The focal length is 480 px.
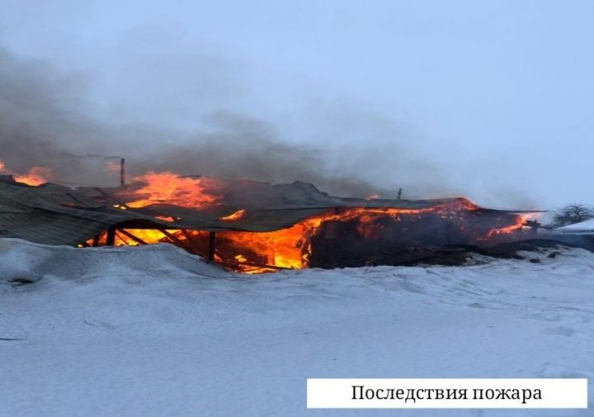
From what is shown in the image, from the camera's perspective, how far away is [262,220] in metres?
13.0

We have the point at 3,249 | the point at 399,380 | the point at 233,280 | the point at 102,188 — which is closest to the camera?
the point at 399,380

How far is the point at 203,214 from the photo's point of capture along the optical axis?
1398 cm

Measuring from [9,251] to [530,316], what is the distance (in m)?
8.02

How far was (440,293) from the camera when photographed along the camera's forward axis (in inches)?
356

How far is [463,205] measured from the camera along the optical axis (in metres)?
15.8

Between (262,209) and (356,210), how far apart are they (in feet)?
9.26

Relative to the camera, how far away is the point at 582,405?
337 centimetres

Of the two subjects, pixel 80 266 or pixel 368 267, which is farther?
pixel 368 267

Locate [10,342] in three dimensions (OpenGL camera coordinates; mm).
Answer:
(-2990, -1394, -4980)

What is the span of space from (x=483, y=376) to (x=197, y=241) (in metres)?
9.93

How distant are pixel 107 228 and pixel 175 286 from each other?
295cm

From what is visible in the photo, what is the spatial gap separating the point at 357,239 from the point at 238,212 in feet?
11.9

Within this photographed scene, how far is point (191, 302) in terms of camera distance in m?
6.90

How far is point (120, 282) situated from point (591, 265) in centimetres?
1438

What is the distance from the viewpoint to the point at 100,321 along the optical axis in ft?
19.0

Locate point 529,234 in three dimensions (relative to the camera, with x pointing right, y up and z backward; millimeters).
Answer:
(9027, -1026, -18562)

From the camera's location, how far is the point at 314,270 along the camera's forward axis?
10445 mm

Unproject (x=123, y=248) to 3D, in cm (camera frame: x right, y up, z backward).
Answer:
(-315, -73, -866)

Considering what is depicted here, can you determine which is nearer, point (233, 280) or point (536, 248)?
point (233, 280)

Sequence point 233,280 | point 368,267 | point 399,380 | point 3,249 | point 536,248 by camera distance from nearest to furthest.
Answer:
point 399,380, point 3,249, point 233,280, point 368,267, point 536,248

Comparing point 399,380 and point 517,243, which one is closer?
point 399,380

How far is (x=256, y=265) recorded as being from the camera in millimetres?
12242
